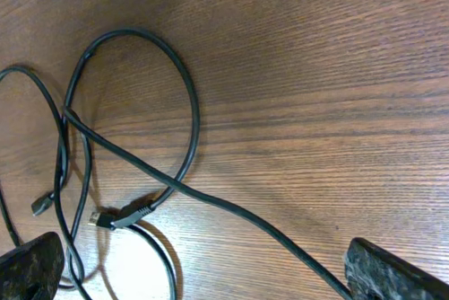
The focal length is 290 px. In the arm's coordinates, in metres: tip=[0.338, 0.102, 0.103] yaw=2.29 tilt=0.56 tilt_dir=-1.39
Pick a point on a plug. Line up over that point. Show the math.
Plug: at (127, 215)
Going straight down, the gripper lands at: (288, 178)
Gap right in the image ≈ -0.139 m
Gap up in the image ≈ -0.051 m
Image right, in the arm's axes = (cos(yaw), sin(yaw)) = (cos(2.29), sin(2.29)) = (-0.659, 0.752)
Image up, in the arm's axes = (-sin(yaw), cos(yaw)) = (-0.752, -0.659)
Move = gap right × image right + gap up × image up = -0.139 × (-0.659, 0.752) + (-0.051) × (-0.752, -0.659) = (0.130, -0.071) m
New position = tip + move = (0.338, 0.102) + (0.130, -0.071) = (0.468, 0.031) m
Distance to move = √(0.130² + (-0.071)²) = 0.148 m
Lined up to begin with (within 0.02 m)? 0.148 ≥ 0.02, so no
